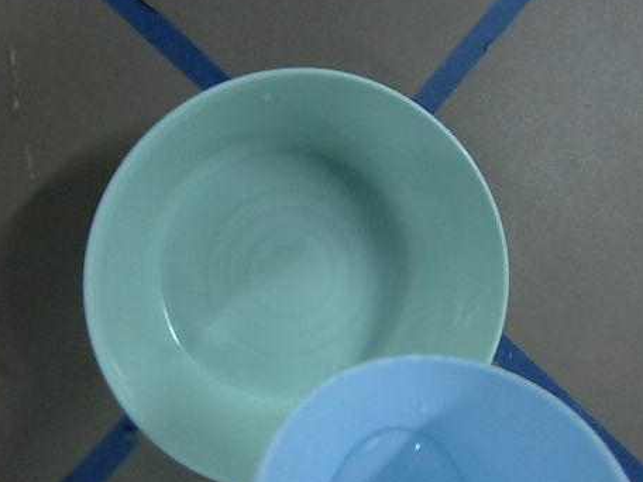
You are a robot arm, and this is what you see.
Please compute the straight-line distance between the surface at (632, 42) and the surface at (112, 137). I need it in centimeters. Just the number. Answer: 20.5
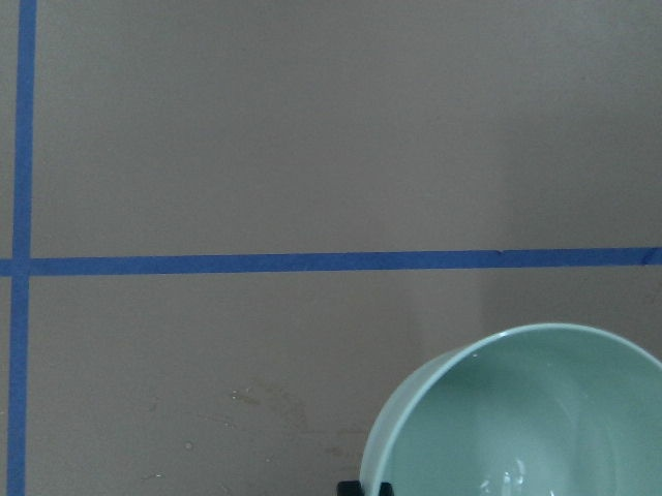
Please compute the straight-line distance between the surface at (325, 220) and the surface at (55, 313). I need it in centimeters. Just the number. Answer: 14.0
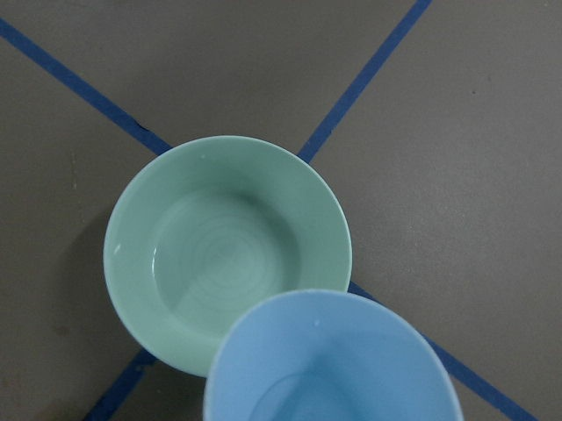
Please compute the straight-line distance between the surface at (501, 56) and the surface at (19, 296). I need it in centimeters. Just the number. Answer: 37.9
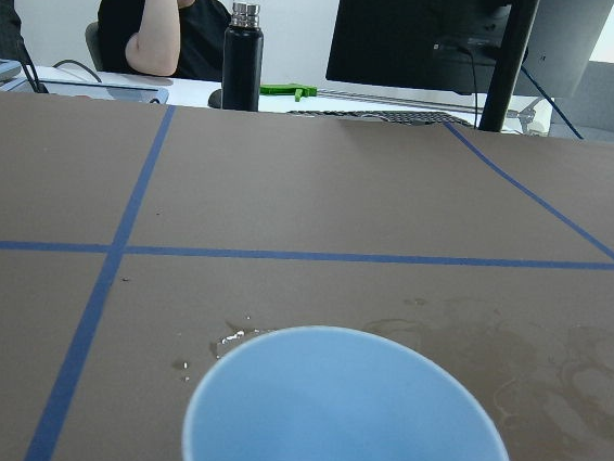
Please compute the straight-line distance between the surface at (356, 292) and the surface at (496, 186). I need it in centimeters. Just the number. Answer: 30.0
